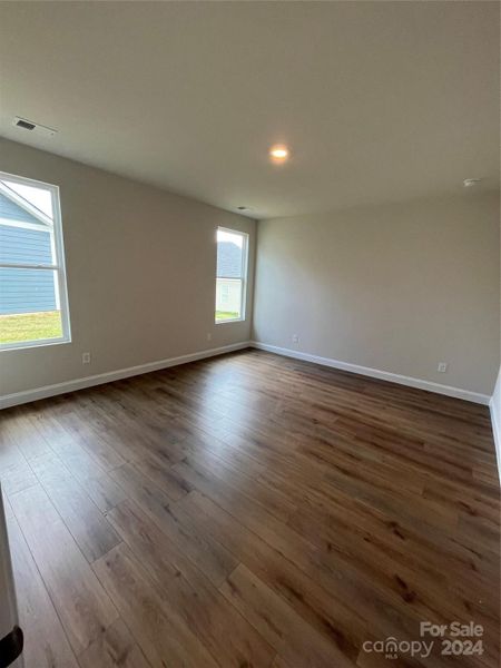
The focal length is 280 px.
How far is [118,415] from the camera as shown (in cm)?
276

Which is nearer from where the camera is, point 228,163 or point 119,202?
point 228,163

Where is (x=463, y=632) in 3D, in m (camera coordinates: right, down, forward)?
(0.90, 1.26, 1.18)

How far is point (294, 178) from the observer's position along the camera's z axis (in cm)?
305

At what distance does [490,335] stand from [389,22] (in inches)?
133

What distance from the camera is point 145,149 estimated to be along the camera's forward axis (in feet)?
8.38

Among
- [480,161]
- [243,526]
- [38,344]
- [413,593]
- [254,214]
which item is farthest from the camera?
[254,214]

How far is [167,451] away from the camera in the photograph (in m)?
2.26

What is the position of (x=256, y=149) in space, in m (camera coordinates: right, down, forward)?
(0.05, -1.59, 2.42)

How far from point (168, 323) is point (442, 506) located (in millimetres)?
3614

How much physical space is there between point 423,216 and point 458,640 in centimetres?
393

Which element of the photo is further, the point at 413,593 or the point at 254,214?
the point at 254,214

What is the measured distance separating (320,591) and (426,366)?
330cm

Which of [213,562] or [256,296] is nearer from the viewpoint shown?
[213,562]

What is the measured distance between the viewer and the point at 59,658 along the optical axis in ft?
3.38

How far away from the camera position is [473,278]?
3352mm

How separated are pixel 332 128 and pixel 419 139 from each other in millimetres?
688

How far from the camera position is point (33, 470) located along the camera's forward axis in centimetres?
198

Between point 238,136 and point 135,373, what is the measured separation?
3033 mm

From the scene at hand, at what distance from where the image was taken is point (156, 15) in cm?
124

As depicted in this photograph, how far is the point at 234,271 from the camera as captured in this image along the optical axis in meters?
5.18

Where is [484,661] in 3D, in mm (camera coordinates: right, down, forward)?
(918, 1284, 1096)

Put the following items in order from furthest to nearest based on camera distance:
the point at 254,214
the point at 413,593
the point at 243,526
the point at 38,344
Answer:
the point at 254,214, the point at 38,344, the point at 243,526, the point at 413,593
